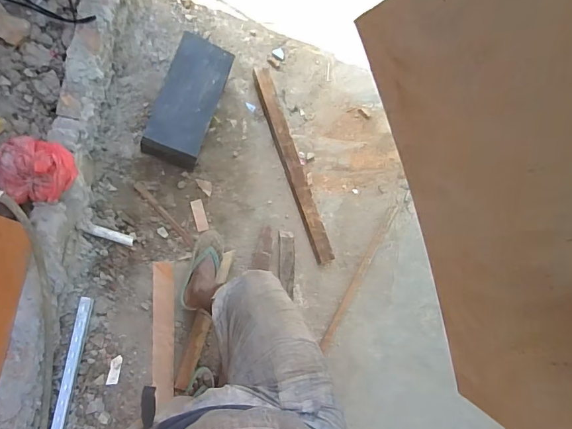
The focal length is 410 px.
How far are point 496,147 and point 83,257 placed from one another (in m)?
1.200

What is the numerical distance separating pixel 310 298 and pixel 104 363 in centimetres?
77.1

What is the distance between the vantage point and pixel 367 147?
5.970 ft

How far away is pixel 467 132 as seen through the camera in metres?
0.656

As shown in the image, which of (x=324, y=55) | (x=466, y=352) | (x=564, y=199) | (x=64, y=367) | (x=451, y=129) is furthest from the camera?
(x=324, y=55)

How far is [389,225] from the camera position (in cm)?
164.5

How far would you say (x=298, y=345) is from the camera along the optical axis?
704 mm

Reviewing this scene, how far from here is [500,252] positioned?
0.674 meters

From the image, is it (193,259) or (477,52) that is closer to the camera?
(477,52)

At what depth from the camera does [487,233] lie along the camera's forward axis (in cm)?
68.4

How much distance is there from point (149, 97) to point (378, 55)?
1.109 meters

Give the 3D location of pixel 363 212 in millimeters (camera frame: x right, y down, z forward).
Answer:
(292, 4, 1638)

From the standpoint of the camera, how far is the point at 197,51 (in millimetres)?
1526

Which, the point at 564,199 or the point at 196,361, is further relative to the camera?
the point at 196,361

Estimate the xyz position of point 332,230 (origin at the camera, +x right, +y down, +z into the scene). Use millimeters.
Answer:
(176, 73, 1634)

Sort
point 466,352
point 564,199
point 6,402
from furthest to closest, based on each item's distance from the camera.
point 6,402, point 466,352, point 564,199

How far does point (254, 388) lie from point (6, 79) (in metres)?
1.213

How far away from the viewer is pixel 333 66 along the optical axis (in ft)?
6.313

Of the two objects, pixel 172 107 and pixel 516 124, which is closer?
pixel 516 124

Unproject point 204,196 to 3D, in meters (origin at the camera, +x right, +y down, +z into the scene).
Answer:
(-0.317, -0.060, 1.554)

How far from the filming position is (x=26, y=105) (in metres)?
1.240

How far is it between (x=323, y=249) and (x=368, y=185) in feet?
1.277

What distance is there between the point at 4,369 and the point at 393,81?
3.819ft
